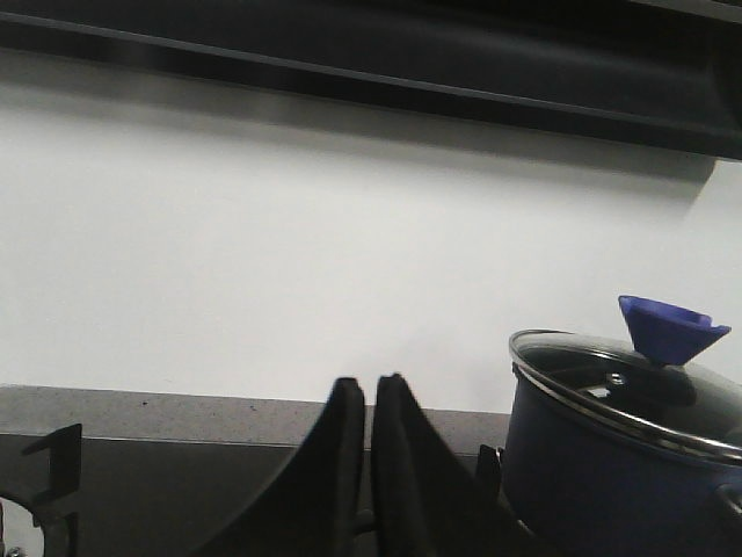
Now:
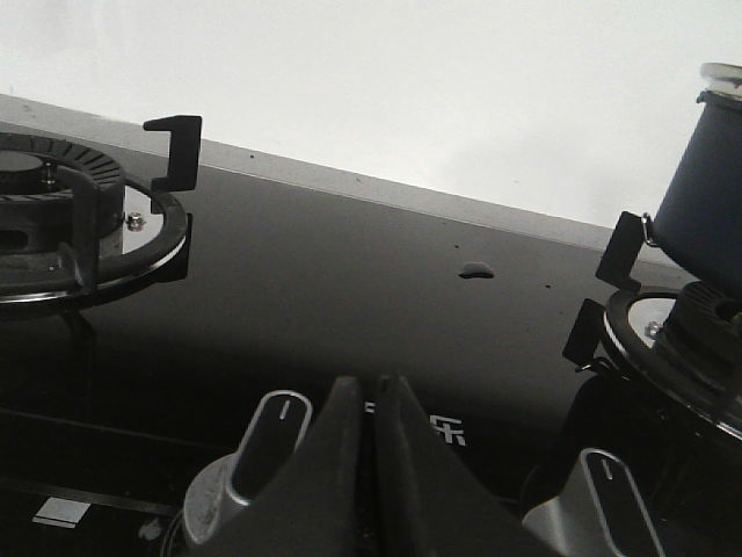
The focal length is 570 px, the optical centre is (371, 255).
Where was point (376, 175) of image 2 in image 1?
[270, 397]
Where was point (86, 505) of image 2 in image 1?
out of view
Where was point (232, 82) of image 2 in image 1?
[119, 336]
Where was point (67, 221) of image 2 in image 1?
out of view
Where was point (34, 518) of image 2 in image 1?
out of view
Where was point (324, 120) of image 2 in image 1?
[213, 356]
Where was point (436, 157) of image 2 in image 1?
[325, 372]
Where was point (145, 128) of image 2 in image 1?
[24, 452]
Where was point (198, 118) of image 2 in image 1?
[76, 426]
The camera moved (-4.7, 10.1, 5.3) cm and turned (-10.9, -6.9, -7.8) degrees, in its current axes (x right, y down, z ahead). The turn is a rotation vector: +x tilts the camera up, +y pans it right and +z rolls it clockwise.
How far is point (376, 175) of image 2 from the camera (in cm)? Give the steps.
Same point in image 1: (270, 397)
Lens distortion: small
With the camera's turn undone = (270, 397) rotated by (10.9, 6.9, 7.8) degrees = (331, 275)
Shift in y = 275 − 175 = 100 px
Pixels from centre = 275 − 255 = 20 px
Depth = (focal length × move down − pixels from centre × move ahead) ÷ shift = (570 × 10.1 − 20 × 5.3) ÷ 100 = (5757 − 106) ÷ 100 = 5651 ÷ 100 = 56.5 cm
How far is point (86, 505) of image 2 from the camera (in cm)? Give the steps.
Same point in image 1: out of view, so can't triangulate
Depth ≈ 17.5 cm
